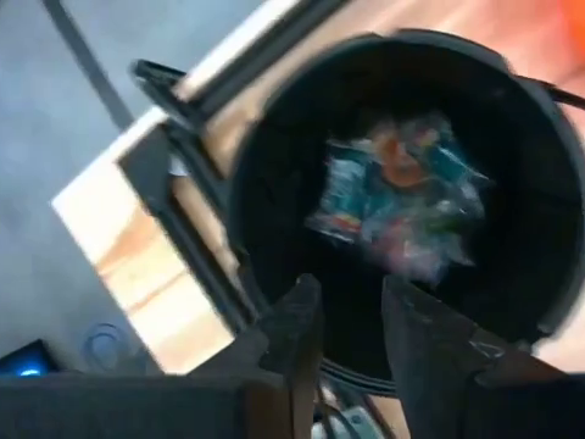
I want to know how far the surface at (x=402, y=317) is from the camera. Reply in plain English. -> About 8.5 cm from the camera.
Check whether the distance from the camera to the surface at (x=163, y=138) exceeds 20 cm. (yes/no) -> yes
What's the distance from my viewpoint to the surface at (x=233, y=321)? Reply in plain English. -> About 36.9 cm.
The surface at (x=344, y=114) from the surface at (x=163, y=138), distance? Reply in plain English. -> Close to 16.6 cm.
